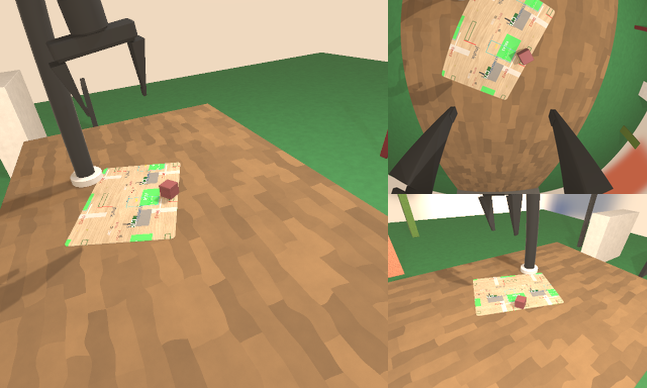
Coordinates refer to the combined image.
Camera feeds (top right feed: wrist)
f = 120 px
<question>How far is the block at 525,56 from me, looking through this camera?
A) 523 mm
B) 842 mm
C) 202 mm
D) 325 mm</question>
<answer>D</answer>
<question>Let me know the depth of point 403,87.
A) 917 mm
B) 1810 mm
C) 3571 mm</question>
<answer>A</answer>
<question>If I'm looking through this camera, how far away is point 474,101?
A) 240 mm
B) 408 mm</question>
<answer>B</answer>
